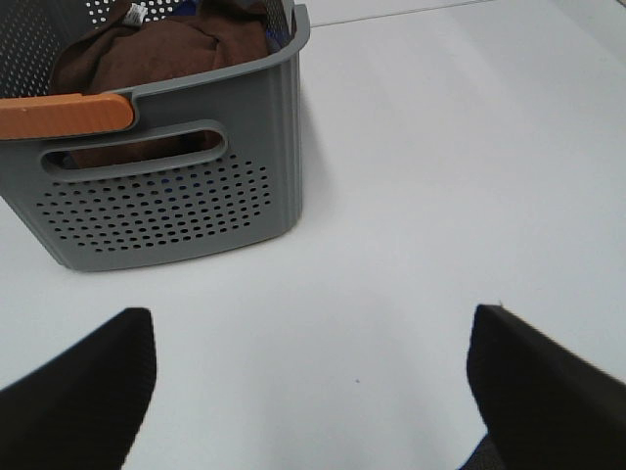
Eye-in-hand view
Euclidean distance, fingertips → the orange handle?
A: 78.9 centimeters B: 23.1 centimeters C: 42.7 centimeters D: 145.7 centimeters
=> B
